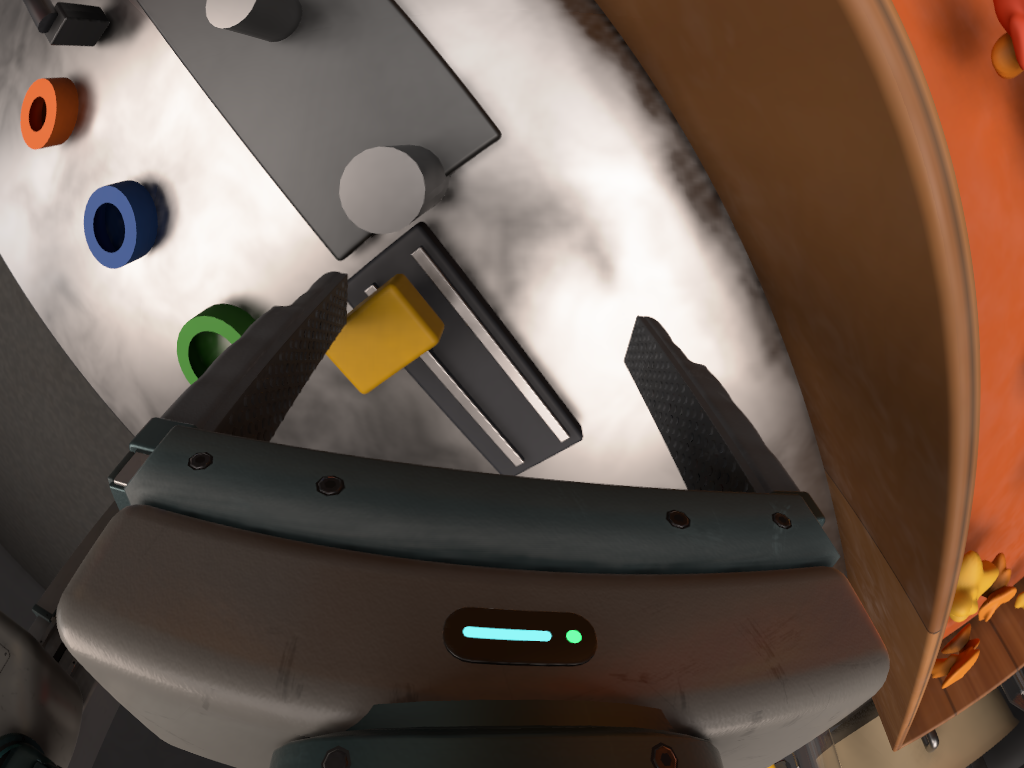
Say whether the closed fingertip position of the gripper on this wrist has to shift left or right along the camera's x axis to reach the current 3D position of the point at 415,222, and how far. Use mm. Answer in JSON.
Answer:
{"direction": "left", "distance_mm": 43}

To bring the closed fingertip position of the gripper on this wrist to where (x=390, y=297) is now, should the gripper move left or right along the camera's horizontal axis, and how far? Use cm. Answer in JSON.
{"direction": "left", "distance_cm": 4.3}

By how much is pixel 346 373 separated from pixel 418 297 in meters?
0.050

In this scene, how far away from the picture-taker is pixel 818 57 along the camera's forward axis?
77mm

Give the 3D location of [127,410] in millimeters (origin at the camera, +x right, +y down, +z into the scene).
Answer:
(-325, 22, 310)

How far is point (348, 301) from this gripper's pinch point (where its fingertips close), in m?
0.092

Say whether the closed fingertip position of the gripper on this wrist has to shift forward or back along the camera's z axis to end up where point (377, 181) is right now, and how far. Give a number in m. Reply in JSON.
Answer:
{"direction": "back", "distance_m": 0.035}

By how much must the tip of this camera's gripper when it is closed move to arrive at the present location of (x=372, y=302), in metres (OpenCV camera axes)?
(-0.052, -0.006, -0.007)

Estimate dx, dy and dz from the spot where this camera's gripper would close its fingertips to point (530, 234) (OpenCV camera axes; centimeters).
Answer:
(1.9, -5.1, 4.0)

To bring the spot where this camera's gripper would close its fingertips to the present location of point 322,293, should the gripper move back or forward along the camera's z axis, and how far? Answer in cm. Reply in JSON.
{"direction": "back", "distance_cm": 3.8}

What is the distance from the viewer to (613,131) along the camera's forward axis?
217mm

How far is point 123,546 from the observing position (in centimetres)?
4.8

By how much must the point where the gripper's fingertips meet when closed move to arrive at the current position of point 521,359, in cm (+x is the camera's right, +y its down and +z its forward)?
(1.4, 1.6, 5.7)

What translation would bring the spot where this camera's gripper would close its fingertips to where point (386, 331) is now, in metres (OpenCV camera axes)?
(-0.047, 0.006, 0.000)

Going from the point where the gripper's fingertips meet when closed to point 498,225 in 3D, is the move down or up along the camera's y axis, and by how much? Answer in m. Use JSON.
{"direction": "up", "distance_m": 0.055}

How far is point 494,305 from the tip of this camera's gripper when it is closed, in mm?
62

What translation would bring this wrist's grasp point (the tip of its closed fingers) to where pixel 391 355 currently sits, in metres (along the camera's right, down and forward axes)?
(-0.046, 0.016, 0.005)

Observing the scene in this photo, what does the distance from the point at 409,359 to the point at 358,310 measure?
0.032 meters

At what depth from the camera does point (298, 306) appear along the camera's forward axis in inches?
6.01

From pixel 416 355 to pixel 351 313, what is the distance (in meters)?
0.036
